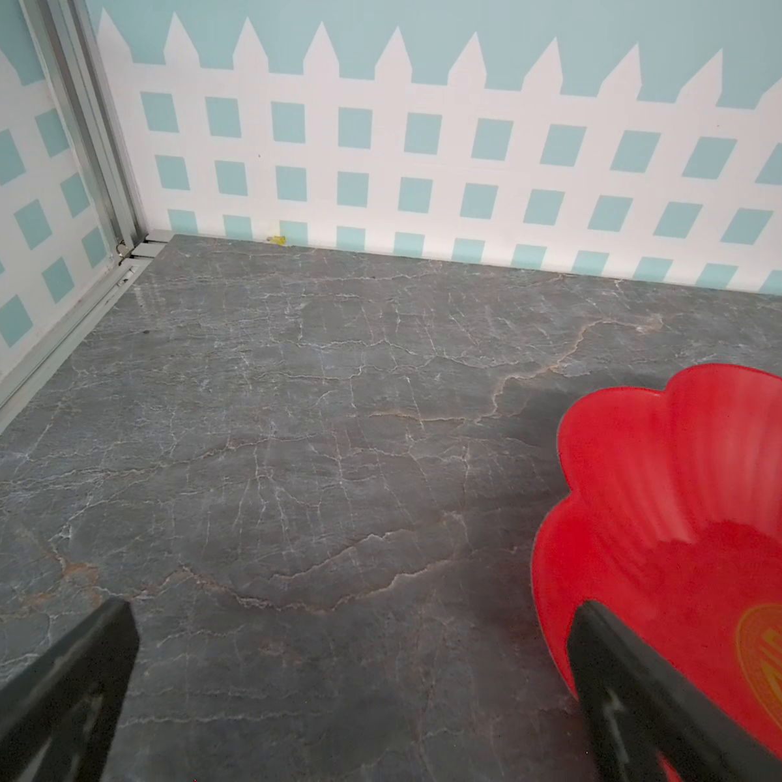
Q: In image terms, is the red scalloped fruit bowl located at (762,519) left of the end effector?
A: no
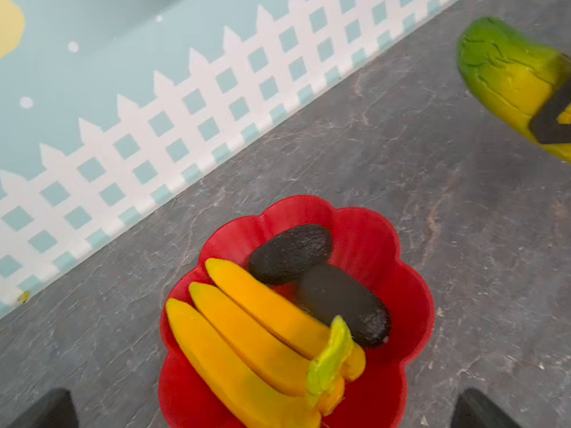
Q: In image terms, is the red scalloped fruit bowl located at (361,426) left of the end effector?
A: no
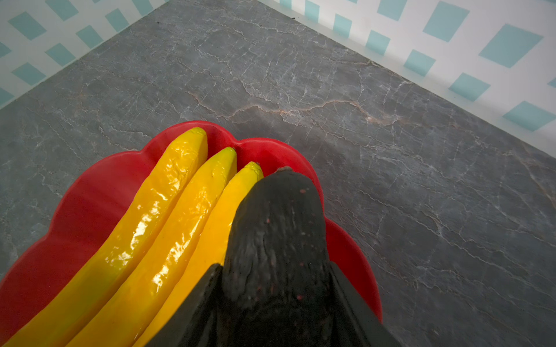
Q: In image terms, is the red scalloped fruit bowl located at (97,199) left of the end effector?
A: yes
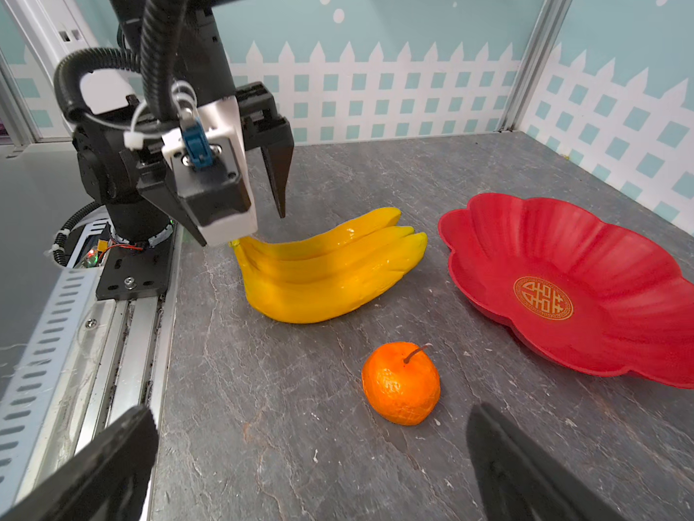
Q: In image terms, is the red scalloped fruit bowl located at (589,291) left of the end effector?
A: no
